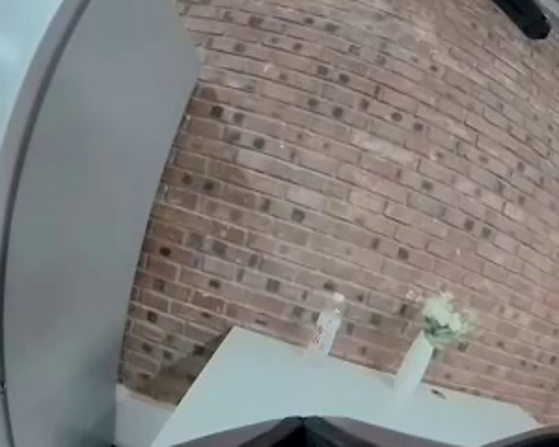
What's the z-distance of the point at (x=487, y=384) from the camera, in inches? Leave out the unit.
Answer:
31.9
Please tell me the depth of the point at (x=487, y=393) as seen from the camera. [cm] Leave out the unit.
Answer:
80.8
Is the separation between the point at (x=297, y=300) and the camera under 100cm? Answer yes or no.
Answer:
yes
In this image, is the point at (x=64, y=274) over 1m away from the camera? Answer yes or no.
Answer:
no
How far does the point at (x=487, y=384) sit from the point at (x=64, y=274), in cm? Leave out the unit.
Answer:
137.2
